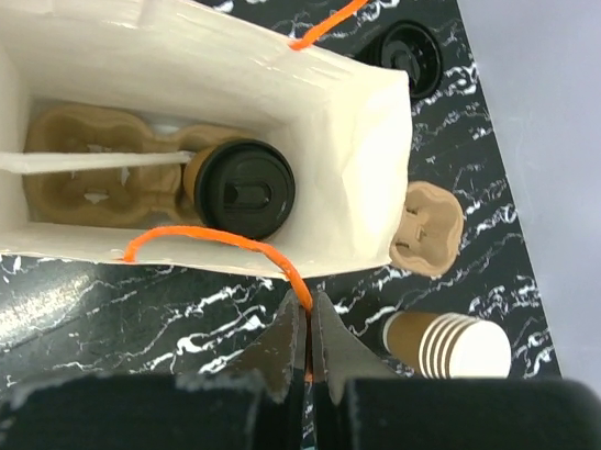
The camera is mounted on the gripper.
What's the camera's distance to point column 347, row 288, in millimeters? ~541 mm.
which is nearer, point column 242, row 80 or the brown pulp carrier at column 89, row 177 Point column 242, row 80.
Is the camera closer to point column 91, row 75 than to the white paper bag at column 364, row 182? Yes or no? No.
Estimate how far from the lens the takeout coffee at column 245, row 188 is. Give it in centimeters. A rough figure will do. ~36 cm.
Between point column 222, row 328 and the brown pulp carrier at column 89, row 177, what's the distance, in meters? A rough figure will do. ~0.21 m.
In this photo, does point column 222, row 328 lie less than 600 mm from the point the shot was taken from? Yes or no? Yes.
